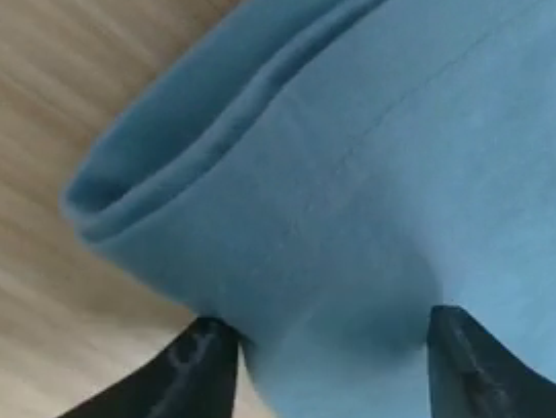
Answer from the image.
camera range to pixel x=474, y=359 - 11.0 centimetres
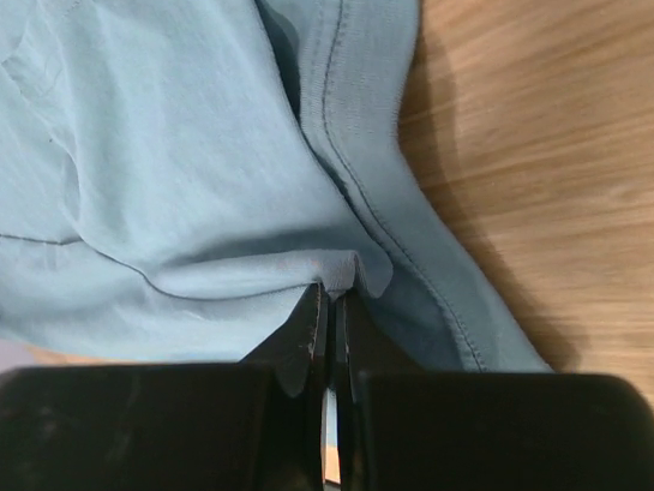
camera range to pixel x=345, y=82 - 13.3 centimetres
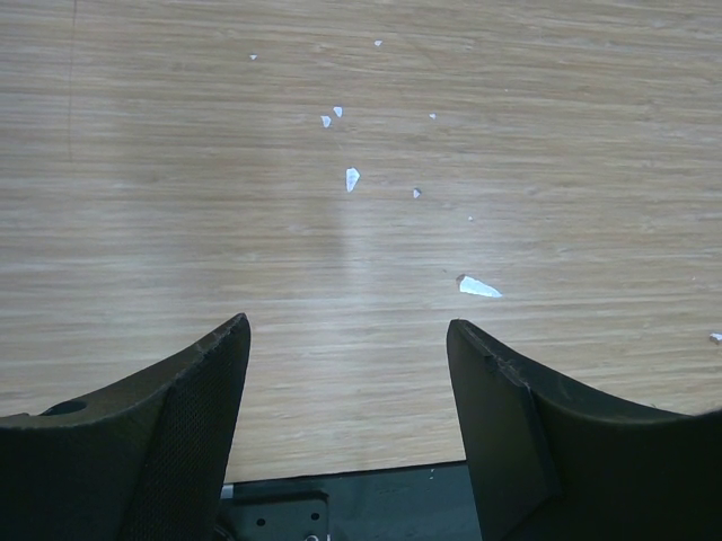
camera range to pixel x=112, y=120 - 27.1 centimetres
